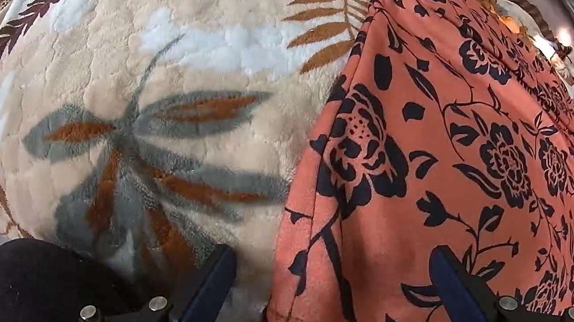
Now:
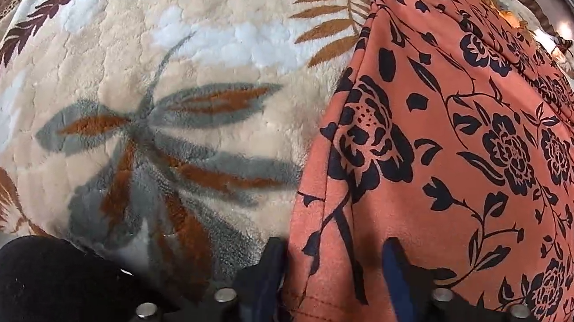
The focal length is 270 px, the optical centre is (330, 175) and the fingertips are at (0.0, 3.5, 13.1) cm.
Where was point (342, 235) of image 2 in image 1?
[330, 254]
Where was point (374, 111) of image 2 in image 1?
[368, 122]
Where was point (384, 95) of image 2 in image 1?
[378, 105]
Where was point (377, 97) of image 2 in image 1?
[371, 107]
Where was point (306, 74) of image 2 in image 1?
[297, 81]
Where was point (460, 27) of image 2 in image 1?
[459, 33]
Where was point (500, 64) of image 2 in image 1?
[499, 71]
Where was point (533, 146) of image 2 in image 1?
[531, 156]
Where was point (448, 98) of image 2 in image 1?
[445, 107]
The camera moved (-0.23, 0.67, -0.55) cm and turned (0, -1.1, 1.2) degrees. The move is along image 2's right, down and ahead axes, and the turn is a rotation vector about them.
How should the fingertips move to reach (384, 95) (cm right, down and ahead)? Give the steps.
Match in image 1: (378, 105)
Lens distortion: small
Corrected for the turn = (378, 105) rotated by (0, 1.1, -1.2) degrees = (382, 104)
Parallax in y = 104 - 95 = 9 px, too small to triangulate
Depth by eye ≈ 14.7 cm
Right of the camera ≈ 3.0 cm
Down from the camera ≈ -4.5 cm
Offset = (right, down, depth) - fingertips = (3.0, -4.5, 14.7) - (0.0, 3.5, 13.1) = (3.0, -8.0, 1.6) cm
Between the fingers? no
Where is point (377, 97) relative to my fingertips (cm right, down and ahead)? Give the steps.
Match in image 1: (371, 107)
Lens distortion: small
Corrected for the turn = (371, 107) rotated by (0, 1.1, -1.2) degrees = (375, 106)
Parallax in y = 106 - 97 = 9 px, too small to triangulate
Depth by eye ≈ 14.2 cm
Right of the camera ≈ 2.6 cm
Down from the camera ≈ -4.2 cm
Offset = (right, down, depth) - fingertips = (2.6, -4.2, 14.2) - (0.0, 3.5, 13.1) = (2.6, -7.7, 1.1) cm
Between the fingers? no
